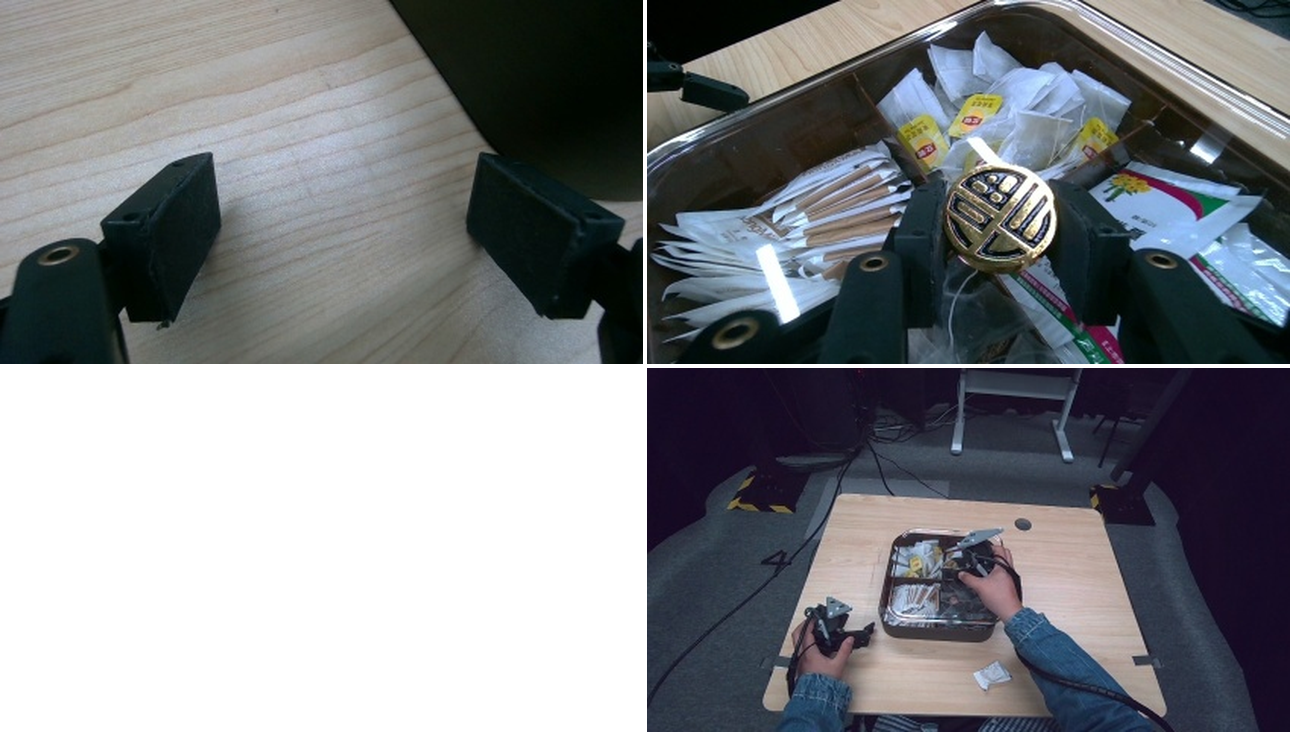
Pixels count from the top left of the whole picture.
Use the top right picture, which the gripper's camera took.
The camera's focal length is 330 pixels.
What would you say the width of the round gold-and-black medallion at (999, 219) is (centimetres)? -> 3.1 centimetres
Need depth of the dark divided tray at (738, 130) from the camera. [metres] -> 0.180 metres
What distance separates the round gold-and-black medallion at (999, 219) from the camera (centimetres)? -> 8.9 centimetres
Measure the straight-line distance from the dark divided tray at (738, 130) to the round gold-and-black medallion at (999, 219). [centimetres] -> 16.6 centimetres
